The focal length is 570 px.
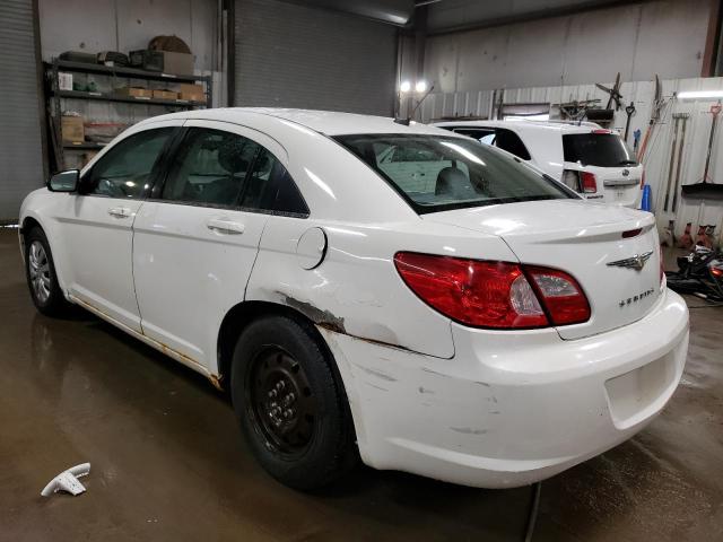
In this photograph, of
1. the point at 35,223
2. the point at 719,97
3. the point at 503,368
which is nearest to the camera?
the point at 503,368

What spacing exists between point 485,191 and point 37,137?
28.3 ft

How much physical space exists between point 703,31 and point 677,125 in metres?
1.55

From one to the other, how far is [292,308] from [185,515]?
797 mm

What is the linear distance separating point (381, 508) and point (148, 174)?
1.89 m

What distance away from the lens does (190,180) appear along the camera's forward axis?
2592 millimetres

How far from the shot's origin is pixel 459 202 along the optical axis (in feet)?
6.60

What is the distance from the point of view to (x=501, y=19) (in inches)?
452

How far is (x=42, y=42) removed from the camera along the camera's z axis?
863 cm

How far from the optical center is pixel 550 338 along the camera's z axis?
160 centimetres

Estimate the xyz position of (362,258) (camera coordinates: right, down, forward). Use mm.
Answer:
(2, -40, 1731)

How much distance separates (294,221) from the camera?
6.46 ft

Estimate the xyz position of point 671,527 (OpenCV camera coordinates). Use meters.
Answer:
(1.09, 0.90, 2.00)

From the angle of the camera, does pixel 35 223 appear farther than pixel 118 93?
No

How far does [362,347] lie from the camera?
5.65 ft

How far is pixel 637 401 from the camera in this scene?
1.79 m

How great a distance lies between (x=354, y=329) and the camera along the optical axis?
1.73 m

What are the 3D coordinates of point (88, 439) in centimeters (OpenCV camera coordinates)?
(-116, 72, 241)

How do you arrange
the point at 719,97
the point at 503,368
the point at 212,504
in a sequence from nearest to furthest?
the point at 503,368, the point at 212,504, the point at 719,97

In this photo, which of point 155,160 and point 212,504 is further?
point 155,160

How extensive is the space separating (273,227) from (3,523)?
132 centimetres

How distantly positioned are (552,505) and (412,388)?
90 cm

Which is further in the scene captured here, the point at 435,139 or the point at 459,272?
the point at 435,139
